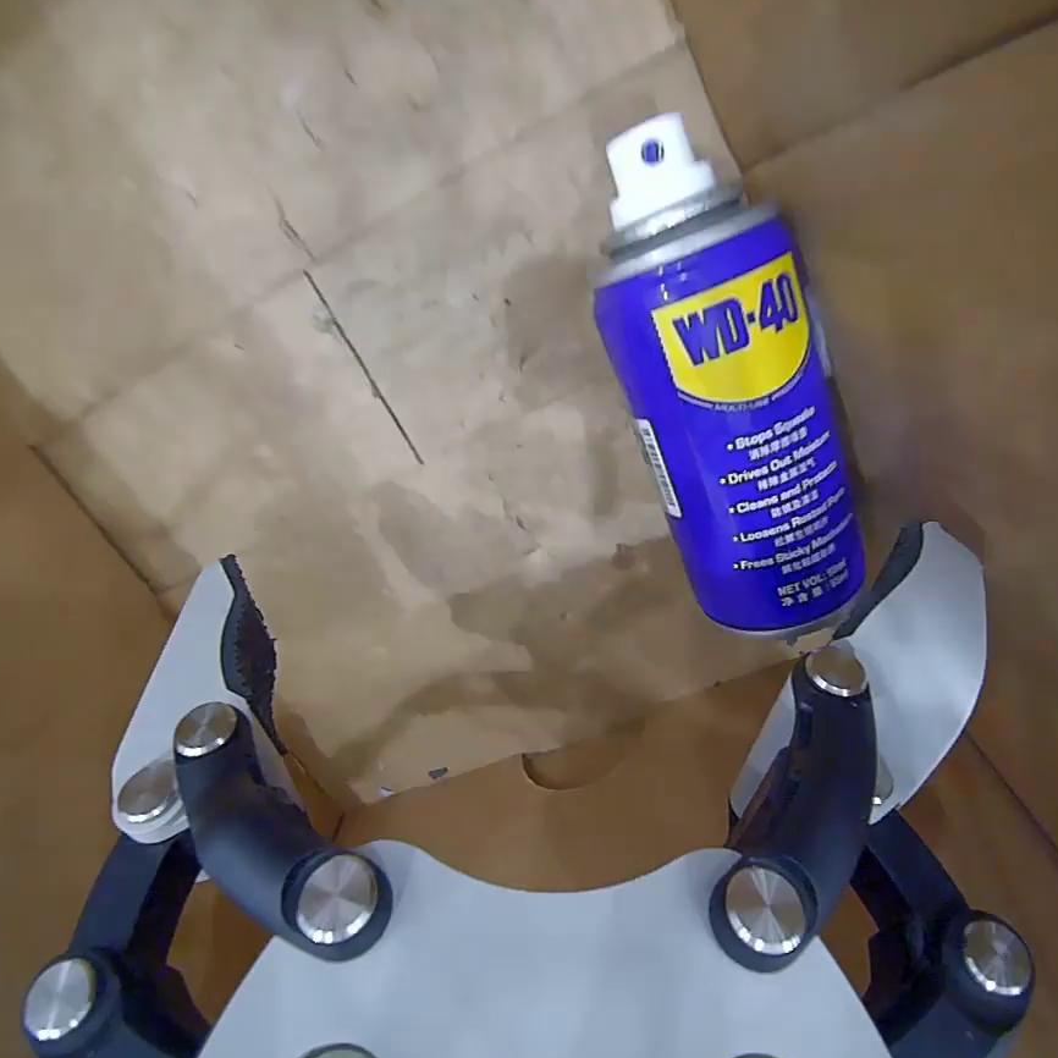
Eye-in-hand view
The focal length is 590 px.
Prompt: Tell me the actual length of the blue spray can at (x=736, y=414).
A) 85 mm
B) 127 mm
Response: B

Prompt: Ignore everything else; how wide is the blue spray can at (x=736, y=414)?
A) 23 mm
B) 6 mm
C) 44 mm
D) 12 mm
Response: C

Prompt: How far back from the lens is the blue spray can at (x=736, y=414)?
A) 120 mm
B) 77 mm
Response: A

